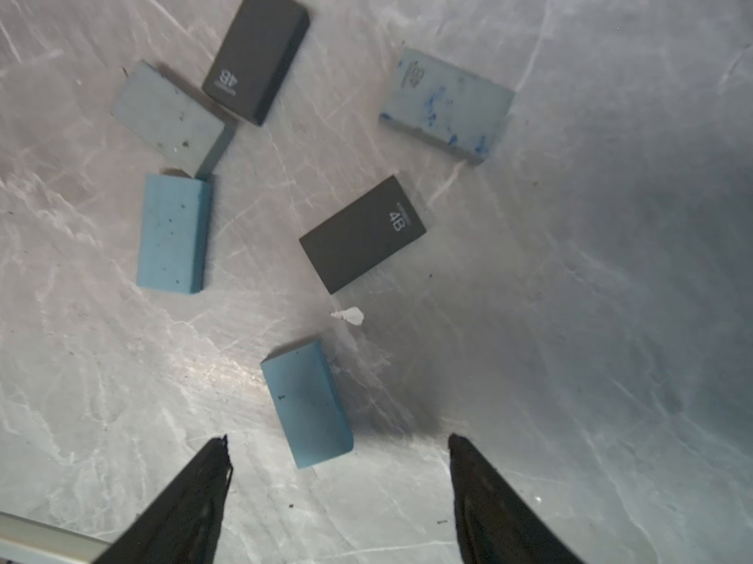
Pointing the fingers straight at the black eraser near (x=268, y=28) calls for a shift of 2.8 cm left and 11.3 cm up.
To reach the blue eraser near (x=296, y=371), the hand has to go left.
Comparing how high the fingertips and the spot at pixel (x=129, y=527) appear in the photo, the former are higher.
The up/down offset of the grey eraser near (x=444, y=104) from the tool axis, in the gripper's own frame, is 8.8 cm up.
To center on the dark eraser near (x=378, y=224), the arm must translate right.
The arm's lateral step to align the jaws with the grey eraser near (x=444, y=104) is 3.9 cm right.
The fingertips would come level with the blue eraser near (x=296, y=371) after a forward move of 3.6 cm.
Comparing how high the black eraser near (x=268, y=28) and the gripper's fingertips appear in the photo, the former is higher.
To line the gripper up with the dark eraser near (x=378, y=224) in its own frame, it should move 1.4 cm right and 4.9 cm up.
